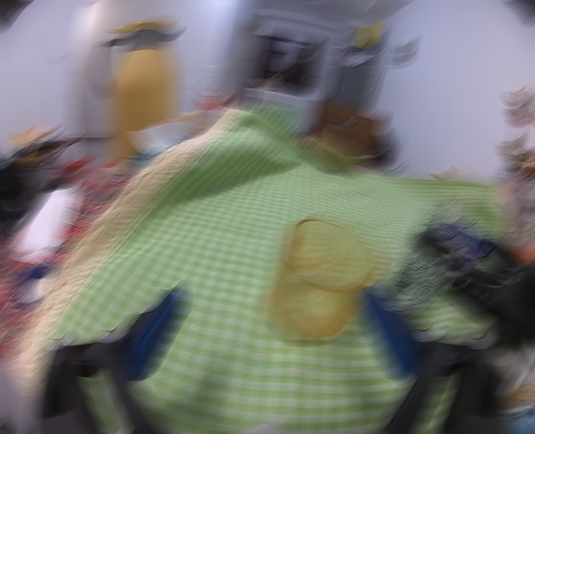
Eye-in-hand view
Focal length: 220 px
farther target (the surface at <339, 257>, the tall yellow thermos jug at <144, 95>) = the tall yellow thermos jug at <144, 95>
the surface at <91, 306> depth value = 0.133 m
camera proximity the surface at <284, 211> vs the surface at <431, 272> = the surface at <431, 272>
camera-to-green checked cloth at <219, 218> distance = 0.297 m
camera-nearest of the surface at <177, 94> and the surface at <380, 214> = the surface at <380, 214>
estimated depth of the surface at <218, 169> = 0.336 m
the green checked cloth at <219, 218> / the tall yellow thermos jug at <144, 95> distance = 0.265 m
